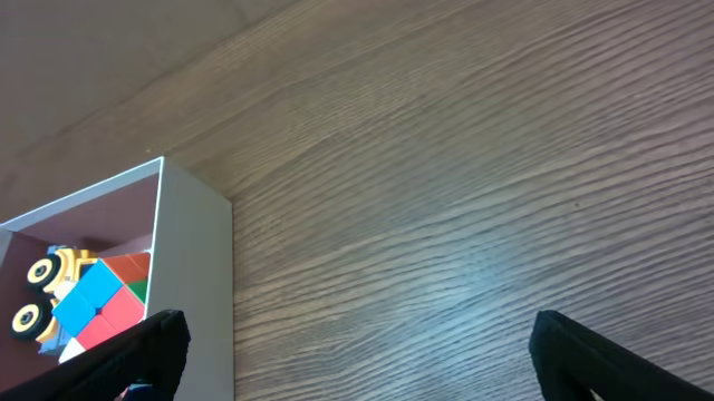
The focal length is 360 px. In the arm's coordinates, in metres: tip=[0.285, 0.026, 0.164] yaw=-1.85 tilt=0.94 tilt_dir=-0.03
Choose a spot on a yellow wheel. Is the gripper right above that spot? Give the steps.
Yellow wheel: pixel (34, 316)
Going straight down, the gripper lands at: (439, 362)
Gap right in the picture ≈ -0.326 m
Gap up in the picture ≈ 0.035 m
Picture right, in the arm's axes = (cos(yaw), sin(yaw)) = (cos(-1.85), sin(-1.85)) = (-0.276, -0.961)
Picture up, in the arm's axes = (-sin(yaw), cos(yaw)) = (0.961, -0.276)
Move = gap right × picture right + gap up × picture up = -0.326 × (-0.276, -0.961) + 0.035 × (0.961, -0.276) = (0.124, 0.304) m
Goal = tip + move = (0.285, 0.026) + (0.124, 0.304) = (0.409, 0.330) m
Distance to move = √(0.124² + 0.304²) = 0.328 m
Lined up (within 0.02 m)? 0.328 ≥ 0.02, so no
